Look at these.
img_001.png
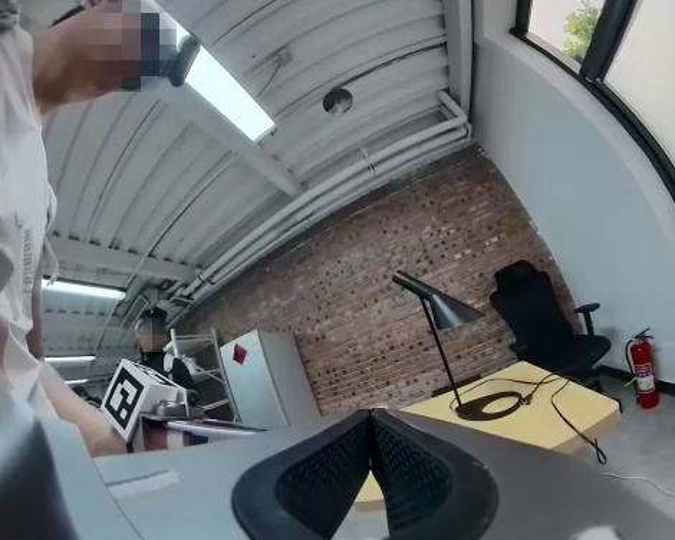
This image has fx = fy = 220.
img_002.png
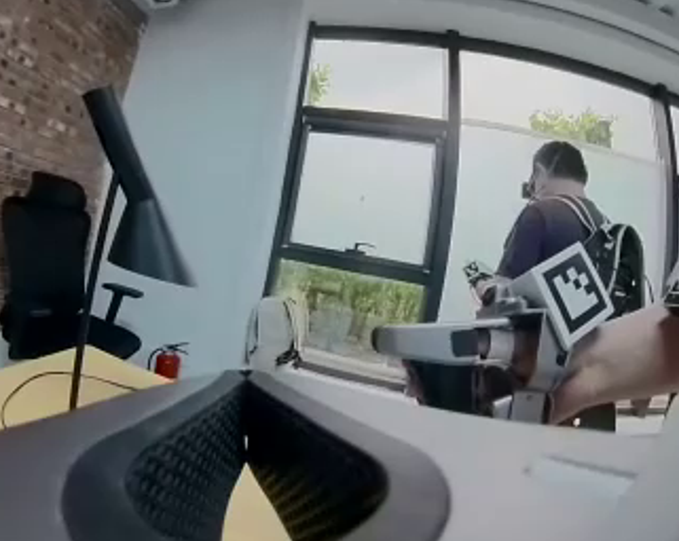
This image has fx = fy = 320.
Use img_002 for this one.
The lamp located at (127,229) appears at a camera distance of 0.34m.
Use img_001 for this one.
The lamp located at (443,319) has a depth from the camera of 0.56m.
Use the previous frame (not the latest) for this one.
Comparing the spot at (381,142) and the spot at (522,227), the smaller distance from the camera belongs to the spot at (522,227).
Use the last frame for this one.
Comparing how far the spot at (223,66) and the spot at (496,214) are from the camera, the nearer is the spot at (223,66).
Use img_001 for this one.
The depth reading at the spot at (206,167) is 1.82m.
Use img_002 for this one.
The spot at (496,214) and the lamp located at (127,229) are 1.98m apart.
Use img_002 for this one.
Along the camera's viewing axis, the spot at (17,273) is 0.92m out.
